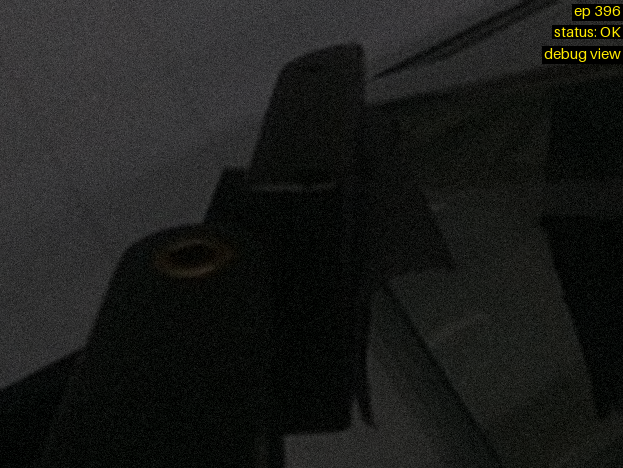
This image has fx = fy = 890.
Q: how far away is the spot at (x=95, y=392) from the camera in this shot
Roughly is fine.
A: 7 cm or so.
